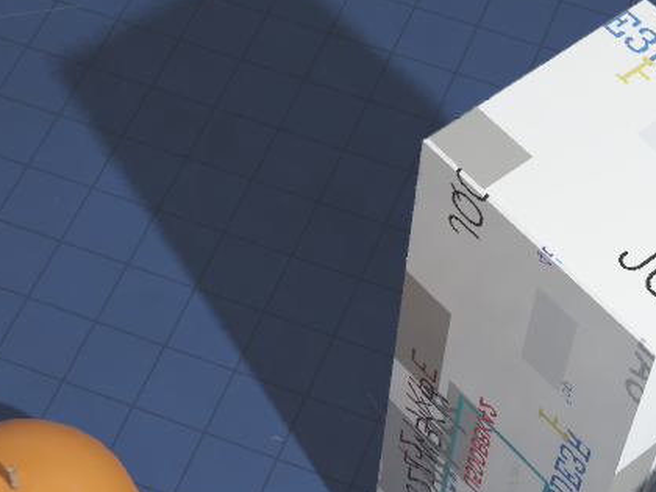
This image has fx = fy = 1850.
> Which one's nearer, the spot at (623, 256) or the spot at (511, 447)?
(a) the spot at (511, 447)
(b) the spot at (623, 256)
b
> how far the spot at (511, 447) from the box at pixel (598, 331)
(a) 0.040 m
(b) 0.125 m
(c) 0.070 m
c
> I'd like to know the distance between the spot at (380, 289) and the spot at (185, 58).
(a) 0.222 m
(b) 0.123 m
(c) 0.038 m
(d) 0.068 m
b
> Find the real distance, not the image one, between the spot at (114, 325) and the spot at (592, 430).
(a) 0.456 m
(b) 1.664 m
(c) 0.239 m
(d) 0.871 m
c
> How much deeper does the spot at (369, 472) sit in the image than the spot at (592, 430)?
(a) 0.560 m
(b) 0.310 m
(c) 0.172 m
c
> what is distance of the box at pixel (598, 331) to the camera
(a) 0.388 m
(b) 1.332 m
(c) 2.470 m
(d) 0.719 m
a
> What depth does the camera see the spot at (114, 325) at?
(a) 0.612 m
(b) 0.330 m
a
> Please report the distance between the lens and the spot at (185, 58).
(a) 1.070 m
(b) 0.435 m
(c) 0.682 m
c
